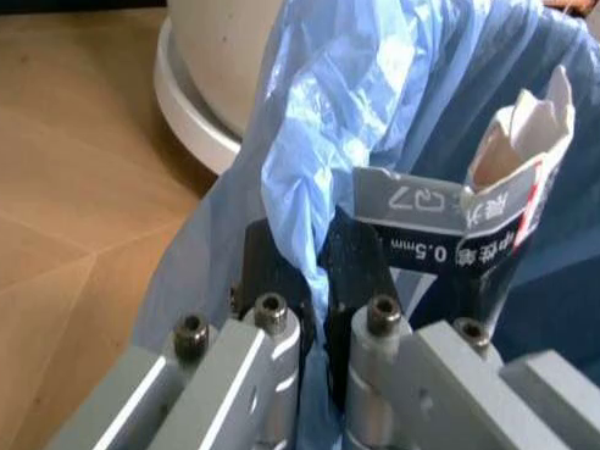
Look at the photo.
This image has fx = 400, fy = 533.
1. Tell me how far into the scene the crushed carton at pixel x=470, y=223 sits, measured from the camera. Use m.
0.107
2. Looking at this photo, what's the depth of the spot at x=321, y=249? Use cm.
10.8
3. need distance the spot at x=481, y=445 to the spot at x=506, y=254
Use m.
0.065
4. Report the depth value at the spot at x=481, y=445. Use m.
0.064
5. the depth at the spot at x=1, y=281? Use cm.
43.9
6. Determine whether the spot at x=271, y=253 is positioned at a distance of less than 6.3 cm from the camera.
no
